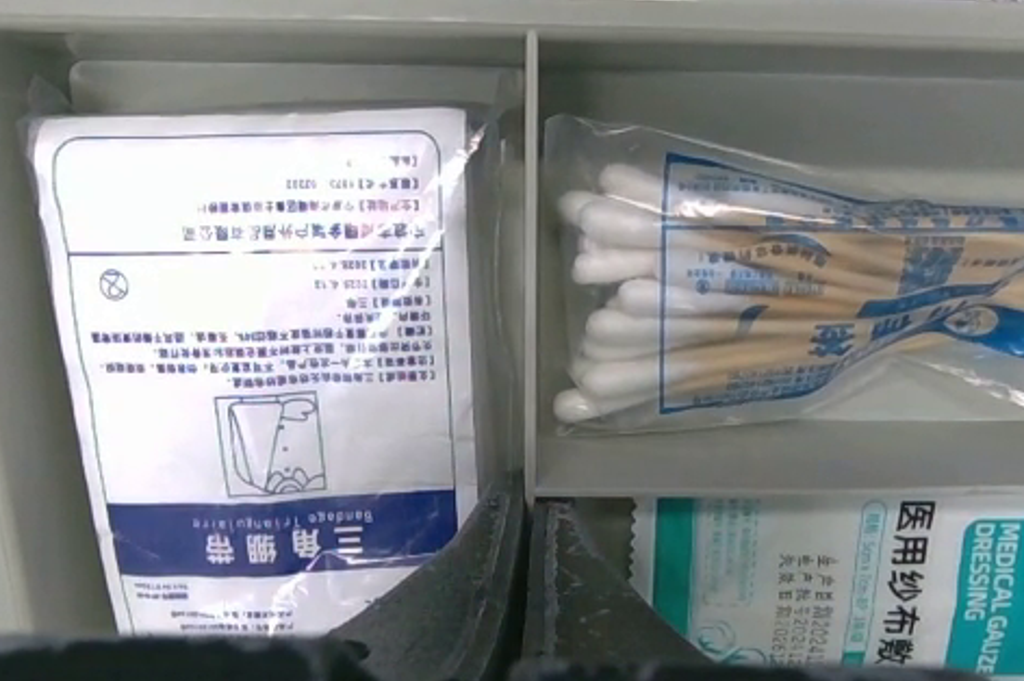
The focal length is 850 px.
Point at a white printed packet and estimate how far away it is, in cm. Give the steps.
Location: (259, 272)
Edge pixels: (71, 378), (470, 368)
Apparent span = sqrt((470 - 71)**2 + (378 - 368)**2) = 399 px
True span ~ 6.1 cm
Depth = focal length * true span / apparent span = 850 * 6.1 / 399 = 13.0 cm
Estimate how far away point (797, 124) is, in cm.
15.1
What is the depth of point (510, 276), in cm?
14.2
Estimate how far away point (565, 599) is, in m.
0.09
